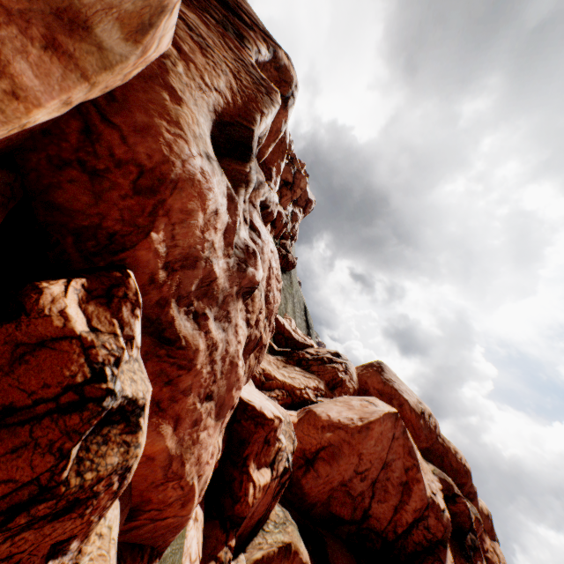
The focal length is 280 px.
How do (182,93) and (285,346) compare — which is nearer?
(182,93)

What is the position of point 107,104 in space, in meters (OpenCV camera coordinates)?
(-1.61, -1.63, 2.59)

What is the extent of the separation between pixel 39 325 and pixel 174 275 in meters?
1.55

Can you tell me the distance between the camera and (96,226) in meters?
2.78

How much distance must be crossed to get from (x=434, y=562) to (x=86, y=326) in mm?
37865

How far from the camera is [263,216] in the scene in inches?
326

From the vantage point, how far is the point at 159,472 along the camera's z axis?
181 inches

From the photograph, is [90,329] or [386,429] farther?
[386,429]

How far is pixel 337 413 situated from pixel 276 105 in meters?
26.9

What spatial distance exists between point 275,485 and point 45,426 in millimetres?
17173

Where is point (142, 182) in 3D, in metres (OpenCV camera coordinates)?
(-1.38, -0.98, 2.78)

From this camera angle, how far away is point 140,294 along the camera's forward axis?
3.12 metres

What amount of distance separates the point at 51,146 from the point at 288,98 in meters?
6.44

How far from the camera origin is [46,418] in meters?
2.22

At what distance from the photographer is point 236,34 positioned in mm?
5195

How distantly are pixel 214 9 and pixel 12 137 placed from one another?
16.1 feet

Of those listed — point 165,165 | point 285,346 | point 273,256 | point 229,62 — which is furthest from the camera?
point 285,346

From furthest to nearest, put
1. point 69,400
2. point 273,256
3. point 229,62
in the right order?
point 273,256
point 229,62
point 69,400

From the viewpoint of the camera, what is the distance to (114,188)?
2709mm

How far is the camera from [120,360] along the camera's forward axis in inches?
110

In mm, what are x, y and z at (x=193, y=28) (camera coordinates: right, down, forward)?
(-1229, -3515, 3912)

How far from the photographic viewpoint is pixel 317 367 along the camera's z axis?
131 feet

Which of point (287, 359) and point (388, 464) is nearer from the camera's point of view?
point (388, 464)
